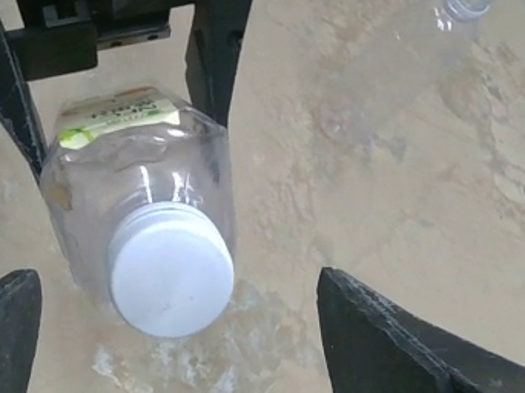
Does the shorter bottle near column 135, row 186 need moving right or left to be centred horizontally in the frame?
right
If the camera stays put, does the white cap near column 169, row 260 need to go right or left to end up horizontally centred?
right
